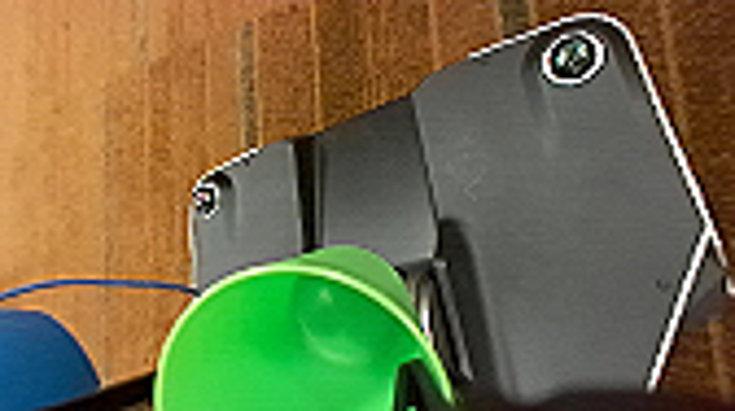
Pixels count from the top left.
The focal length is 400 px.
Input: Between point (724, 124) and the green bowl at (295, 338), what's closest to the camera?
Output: The green bowl at (295, 338) sits closer.
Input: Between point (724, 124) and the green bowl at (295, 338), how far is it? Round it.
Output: It comes to 69 cm.
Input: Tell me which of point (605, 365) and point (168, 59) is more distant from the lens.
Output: Point (168, 59) is the more distant one.
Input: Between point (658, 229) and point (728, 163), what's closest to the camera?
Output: Should be point (658, 229).
